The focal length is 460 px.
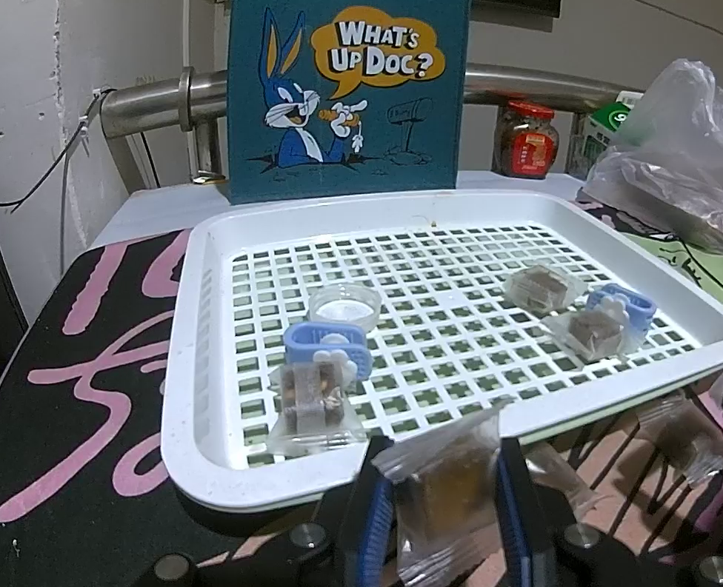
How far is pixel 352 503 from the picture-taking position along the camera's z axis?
87 millimetres

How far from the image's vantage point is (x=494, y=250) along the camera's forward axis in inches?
13.21

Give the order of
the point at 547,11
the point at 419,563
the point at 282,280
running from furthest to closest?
1. the point at 547,11
2. the point at 282,280
3. the point at 419,563

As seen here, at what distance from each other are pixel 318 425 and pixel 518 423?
7.6cm

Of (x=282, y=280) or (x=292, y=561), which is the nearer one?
(x=292, y=561)

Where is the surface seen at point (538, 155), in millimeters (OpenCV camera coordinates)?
(227, -188, 549)

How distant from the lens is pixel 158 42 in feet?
2.234

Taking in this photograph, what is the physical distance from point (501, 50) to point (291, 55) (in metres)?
1.421

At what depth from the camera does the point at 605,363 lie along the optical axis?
0.218 meters

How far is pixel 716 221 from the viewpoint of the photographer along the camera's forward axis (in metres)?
0.366

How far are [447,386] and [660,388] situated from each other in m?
0.099

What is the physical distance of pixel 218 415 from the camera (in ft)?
0.623

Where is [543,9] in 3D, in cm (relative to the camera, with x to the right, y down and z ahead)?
(62.4, -109.8, 138.0)

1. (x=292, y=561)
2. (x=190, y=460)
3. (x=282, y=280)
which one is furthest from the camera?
(x=282, y=280)

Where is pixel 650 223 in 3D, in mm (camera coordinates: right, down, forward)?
(316, -85, 428)

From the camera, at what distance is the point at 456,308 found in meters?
0.265

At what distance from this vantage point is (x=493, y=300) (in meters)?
0.274

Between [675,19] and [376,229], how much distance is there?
2.205 m

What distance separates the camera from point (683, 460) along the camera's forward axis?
0.531 feet

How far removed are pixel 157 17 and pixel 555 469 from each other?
2.885 feet

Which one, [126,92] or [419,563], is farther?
[126,92]

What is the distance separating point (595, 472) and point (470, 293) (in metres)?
0.140
